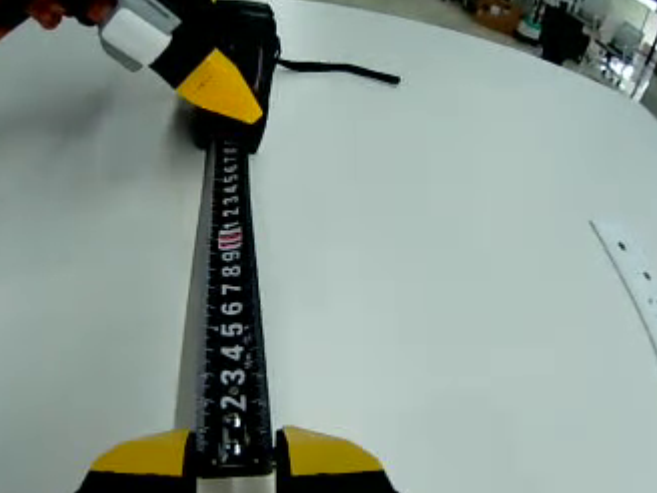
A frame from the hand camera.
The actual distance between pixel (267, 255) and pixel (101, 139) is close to 14.2 cm.
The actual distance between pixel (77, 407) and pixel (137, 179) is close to 13.7 cm.
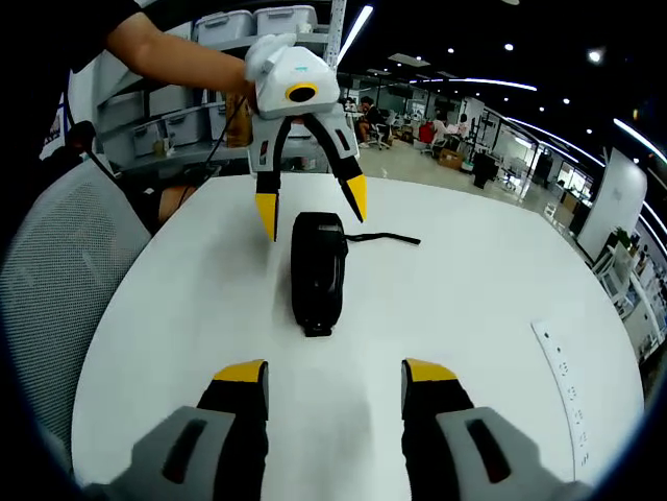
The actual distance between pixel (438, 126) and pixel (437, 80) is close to 167.6 cm.
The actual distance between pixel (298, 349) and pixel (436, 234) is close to 28.6 cm.
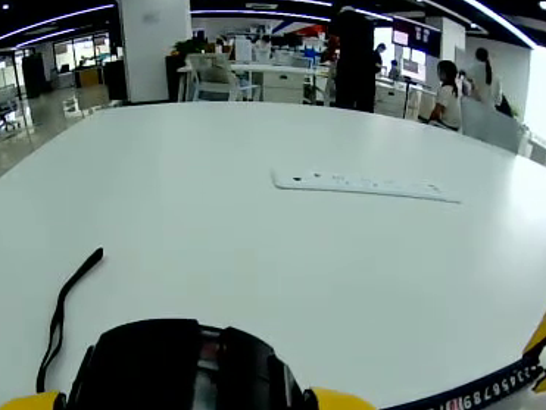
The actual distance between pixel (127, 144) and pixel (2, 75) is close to 590.5 cm.
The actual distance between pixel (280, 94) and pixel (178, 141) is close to 266.9 cm.
